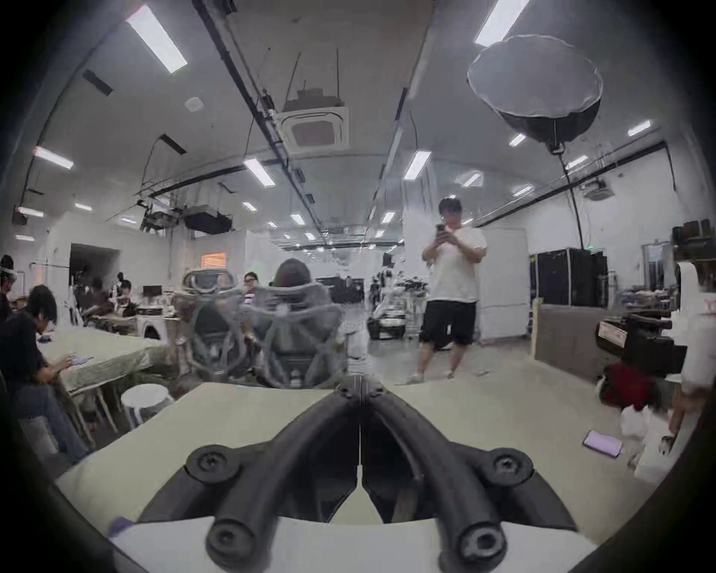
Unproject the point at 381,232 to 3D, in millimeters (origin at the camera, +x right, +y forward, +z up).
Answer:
(827, 7646, 2030)

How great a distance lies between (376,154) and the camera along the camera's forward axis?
5.48m

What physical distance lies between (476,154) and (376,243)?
186.30 inches

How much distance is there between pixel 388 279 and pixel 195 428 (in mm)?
3385

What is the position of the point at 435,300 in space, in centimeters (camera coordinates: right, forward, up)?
(64.7, 172.9, -11.4)

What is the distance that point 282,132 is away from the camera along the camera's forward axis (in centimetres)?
238.4

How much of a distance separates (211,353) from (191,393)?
42.6 centimetres

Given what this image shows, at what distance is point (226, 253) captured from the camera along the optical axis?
19.324 feet

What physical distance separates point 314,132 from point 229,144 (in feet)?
9.46

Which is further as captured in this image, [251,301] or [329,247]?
[329,247]

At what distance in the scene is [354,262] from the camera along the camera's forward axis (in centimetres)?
792.1

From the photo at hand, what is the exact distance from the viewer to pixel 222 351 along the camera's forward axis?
1245mm

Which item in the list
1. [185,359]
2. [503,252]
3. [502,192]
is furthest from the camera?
[502,192]

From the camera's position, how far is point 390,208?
7.04 m

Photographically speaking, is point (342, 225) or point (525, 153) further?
point (342, 225)

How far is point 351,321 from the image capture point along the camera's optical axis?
17.141 feet

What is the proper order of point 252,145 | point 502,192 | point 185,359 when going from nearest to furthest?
point 185,359 < point 252,145 < point 502,192

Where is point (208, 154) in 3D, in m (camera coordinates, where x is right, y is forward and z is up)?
(-3.791, 3.767, 3.338)

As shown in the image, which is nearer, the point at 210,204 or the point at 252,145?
the point at 252,145

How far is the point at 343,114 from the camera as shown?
219.0 centimetres

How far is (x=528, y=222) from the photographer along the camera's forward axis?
5600 mm

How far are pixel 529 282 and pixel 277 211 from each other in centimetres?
765.6

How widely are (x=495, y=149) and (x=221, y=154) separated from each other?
25.134 feet
